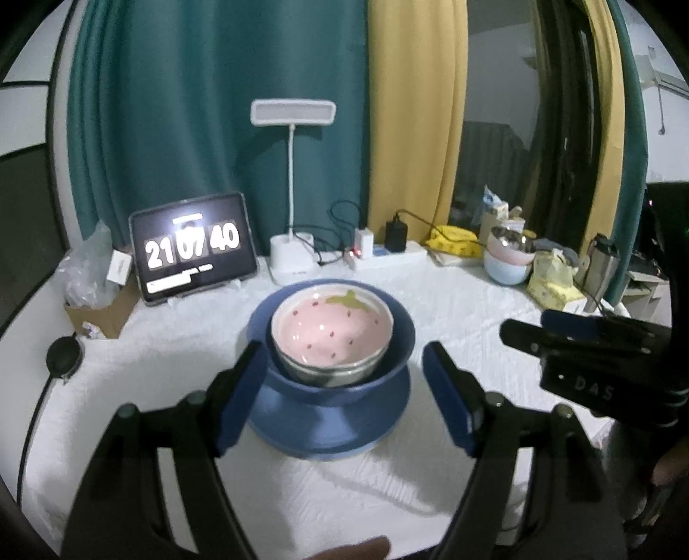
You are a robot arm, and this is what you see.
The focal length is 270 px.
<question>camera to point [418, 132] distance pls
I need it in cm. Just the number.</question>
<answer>48.9</answer>
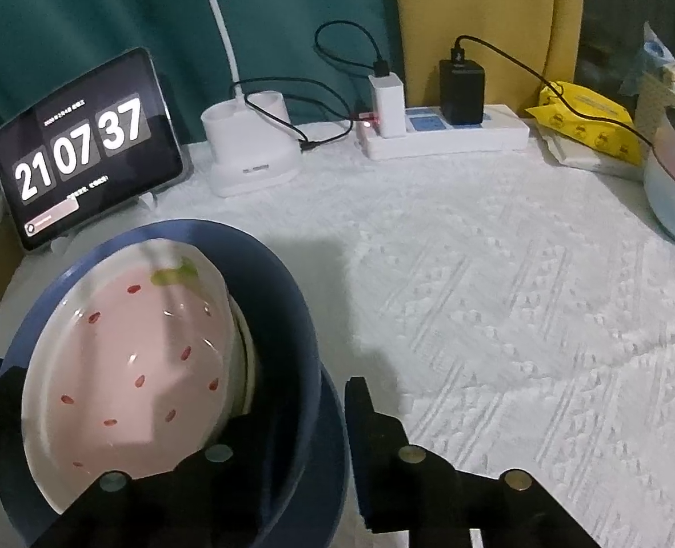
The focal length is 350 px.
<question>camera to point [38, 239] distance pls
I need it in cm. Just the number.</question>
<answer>32.1</answer>
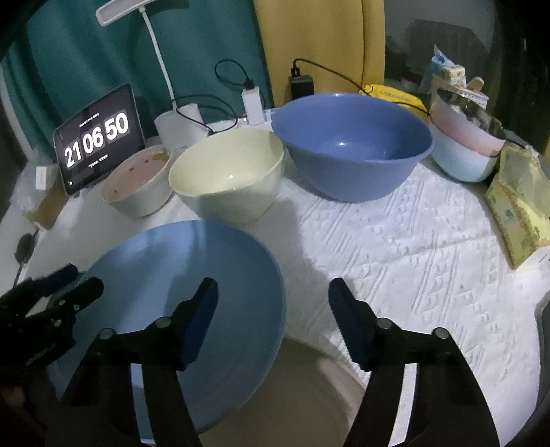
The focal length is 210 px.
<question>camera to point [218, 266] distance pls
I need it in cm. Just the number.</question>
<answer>17.6</answer>
